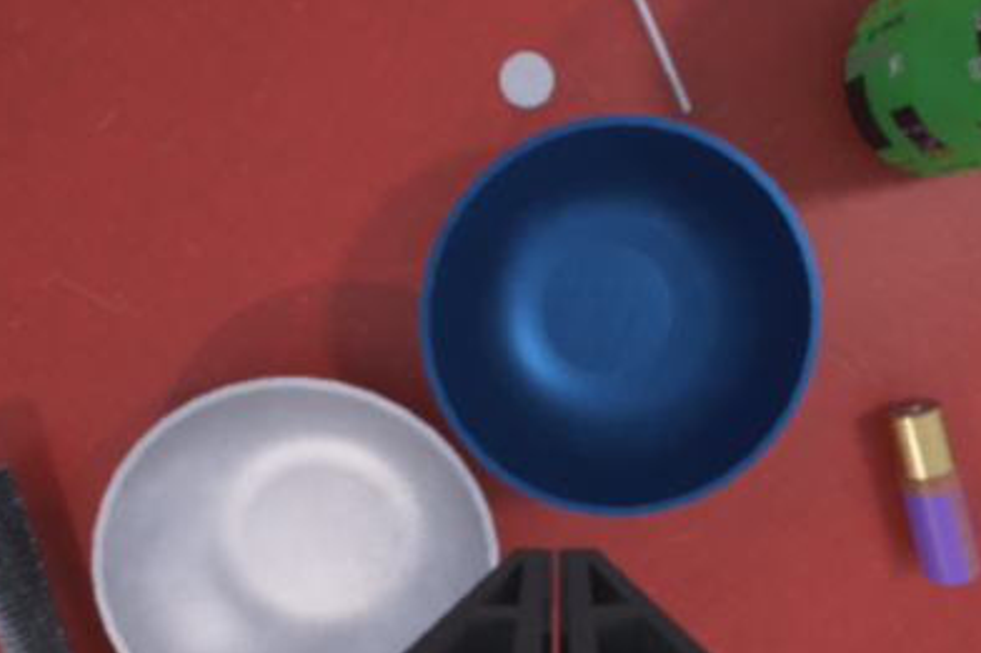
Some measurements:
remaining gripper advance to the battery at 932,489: 15.1 cm
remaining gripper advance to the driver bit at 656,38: 16.7 cm
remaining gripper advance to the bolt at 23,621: 13.5 cm
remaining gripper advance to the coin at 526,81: 16.6 cm
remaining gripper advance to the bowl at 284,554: 15.7 cm
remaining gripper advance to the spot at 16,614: 13.3 cm
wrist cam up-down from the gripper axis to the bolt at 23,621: 8.4 cm down
